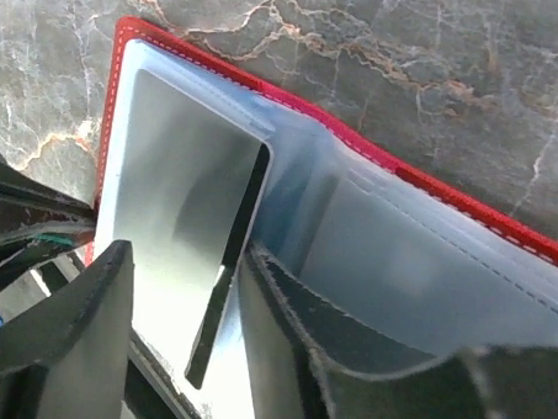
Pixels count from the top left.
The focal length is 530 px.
1. What's the depth of the credit card @ x=176, y=162 in this frame? A rough figure will do. Answer in a sentence.
The distance from the camera to the credit card @ x=176, y=162 is 149 mm.
2. Please tell me the depth of the red wallet @ x=409, y=250 as seen from the camera. A rough figure will do. Answer in a sentence.
The red wallet @ x=409, y=250 has a depth from the camera of 117 mm.
3. Need depth of the spot at x=207, y=268 from the camera. A rough figure will do. Answer in a sentence.
The z-distance from the camera to the spot at x=207, y=268 is 152 mm.
4. If you measured straight from the red wallet @ x=409, y=250 to the spot at x=207, y=268 with a ruler, what would you get? A rough figure will do. Answer in a sentence.
The direct distance between the red wallet @ x=409, y=250 and the spot at x=207, y=268 works out to 59 mm.
